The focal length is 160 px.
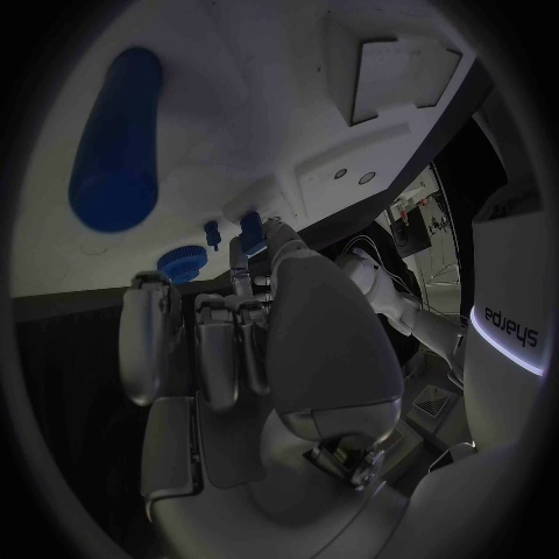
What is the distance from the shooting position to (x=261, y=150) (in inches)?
3.29

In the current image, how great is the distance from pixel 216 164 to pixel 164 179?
3.1cm

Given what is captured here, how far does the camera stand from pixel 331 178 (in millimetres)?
132

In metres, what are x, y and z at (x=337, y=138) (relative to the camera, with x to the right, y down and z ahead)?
(0.044, -0.082, 0.090)

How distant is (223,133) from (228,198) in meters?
0.054

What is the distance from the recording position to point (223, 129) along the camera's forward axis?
2.37 inches

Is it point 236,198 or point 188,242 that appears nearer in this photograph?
point 236,198

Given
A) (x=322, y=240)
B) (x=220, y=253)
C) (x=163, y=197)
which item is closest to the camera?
(x=163, y=197)

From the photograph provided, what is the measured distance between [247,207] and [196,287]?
29.3cm

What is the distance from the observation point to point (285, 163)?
10.2cm

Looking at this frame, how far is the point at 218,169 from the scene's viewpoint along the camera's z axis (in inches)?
3.29

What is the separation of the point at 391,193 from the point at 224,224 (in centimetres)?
33.9

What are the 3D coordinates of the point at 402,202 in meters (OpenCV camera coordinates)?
(1.115, -0.545, 1.041)

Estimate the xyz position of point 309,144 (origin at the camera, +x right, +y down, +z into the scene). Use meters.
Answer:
(0.023, -0.074, 0.091)

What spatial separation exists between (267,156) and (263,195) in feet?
0.102

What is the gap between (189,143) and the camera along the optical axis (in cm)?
5.7

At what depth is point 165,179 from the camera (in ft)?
0.224

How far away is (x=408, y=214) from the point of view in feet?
3.417

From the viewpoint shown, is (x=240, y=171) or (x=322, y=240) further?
(x=322, y=240)

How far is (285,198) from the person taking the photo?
0.147 metres

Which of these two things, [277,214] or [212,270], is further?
[212,270]

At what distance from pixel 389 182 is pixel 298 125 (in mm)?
205

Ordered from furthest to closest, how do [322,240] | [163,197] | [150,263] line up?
1. [322,240]
2. [150,263]
3. [163,197]
